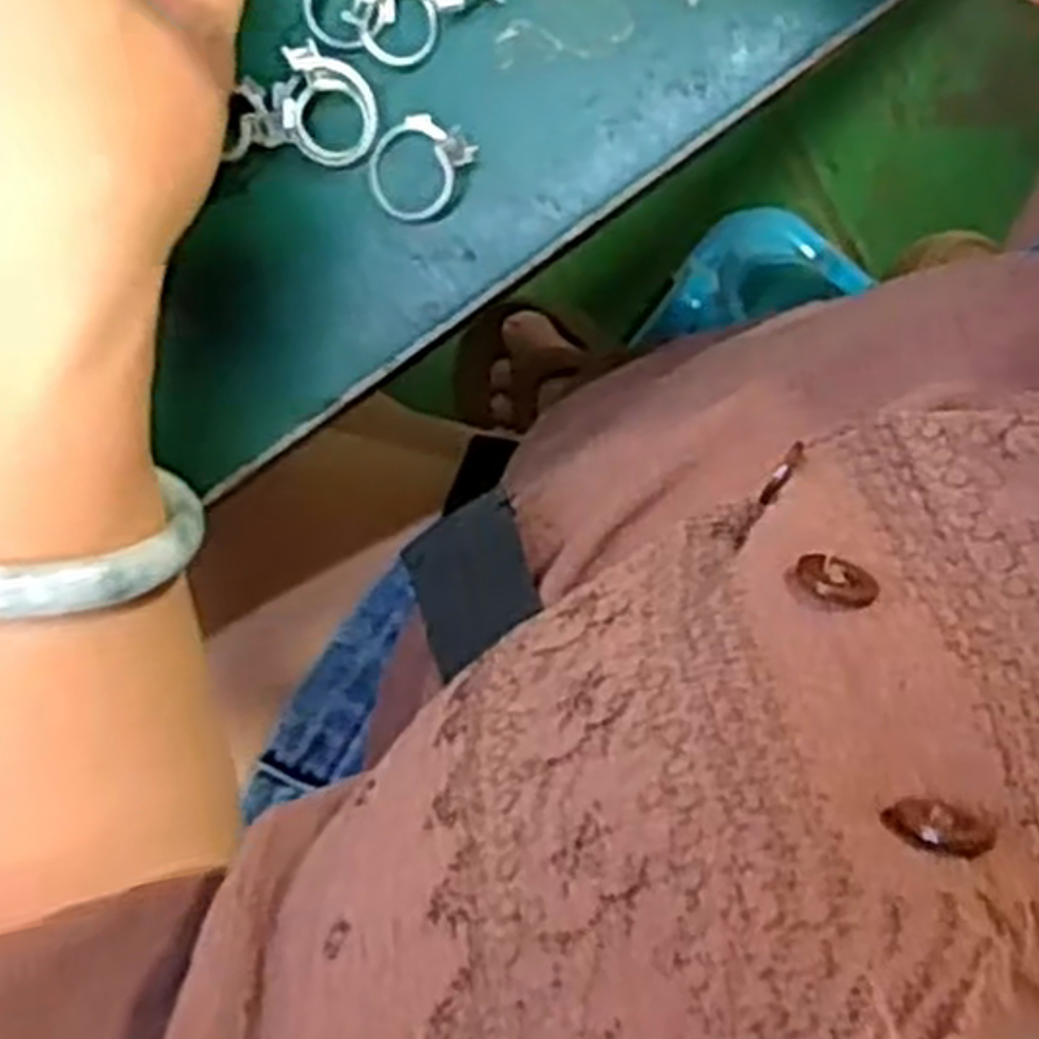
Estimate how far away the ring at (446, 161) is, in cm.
29.7
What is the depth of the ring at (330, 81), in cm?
29.7
